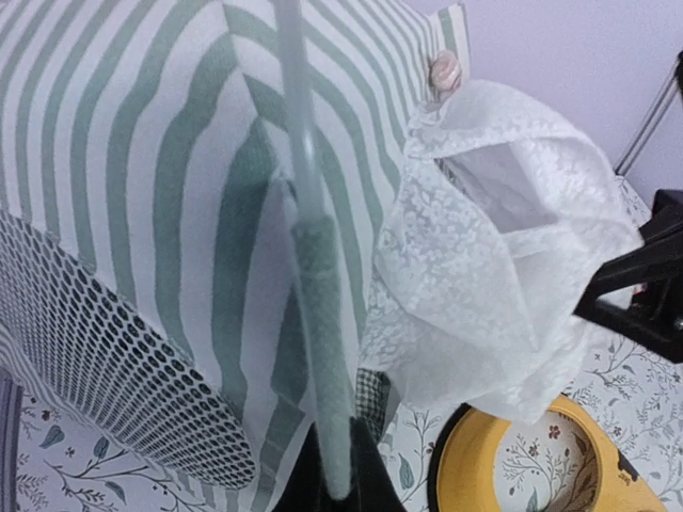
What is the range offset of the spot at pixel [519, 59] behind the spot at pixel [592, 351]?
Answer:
Estimated 3.2 in.
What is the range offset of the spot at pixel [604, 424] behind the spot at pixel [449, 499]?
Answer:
Estimated 2.4 in.
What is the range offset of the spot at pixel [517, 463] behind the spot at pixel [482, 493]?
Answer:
Estimated 2.1 in.
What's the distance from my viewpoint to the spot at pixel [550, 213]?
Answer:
It's 5.1 in away.
